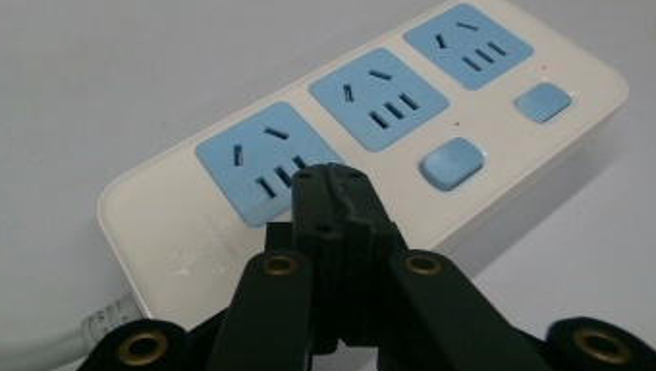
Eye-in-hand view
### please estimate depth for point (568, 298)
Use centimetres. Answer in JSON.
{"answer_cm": 13.5}

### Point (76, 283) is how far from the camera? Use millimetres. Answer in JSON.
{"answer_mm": 130}

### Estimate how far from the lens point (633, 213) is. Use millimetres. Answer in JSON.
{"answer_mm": 153}

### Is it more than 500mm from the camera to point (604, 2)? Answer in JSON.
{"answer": false}

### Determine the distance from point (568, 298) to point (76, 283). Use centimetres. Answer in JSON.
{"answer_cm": 15.8}

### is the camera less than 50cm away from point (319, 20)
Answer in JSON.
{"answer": true}

